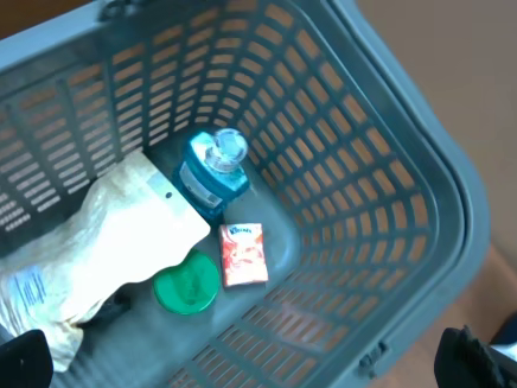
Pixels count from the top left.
- Say the white plastic bag located at [129, 236] is blown rightward. Does it drift toward the edge or the middle of the image? Answer in JSON.
- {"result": "the middle"}
- Which is nearer to bumping into the bottom border of the picture: the red packet located at [246, 271] or the bottle located at [211, 182]? Answer in JSON.
- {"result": "the red packet"}
